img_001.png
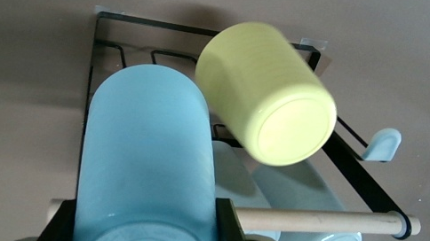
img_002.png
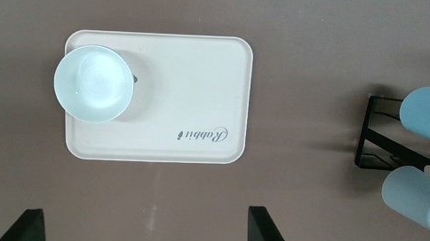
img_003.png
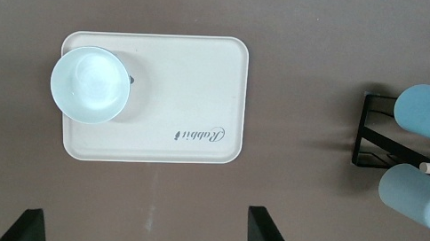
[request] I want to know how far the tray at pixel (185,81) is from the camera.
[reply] The distance from the camera to the tray at pixel (185,81) is 0.578 m.
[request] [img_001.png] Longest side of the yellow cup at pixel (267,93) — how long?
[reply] The estimate for the length of the yellow cup at pixel (267,93) is 0.098 m.
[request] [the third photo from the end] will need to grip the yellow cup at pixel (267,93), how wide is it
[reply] A grasp on the yellow cup at pixel (267,93) requires a jaw opening of about 0.063 m.
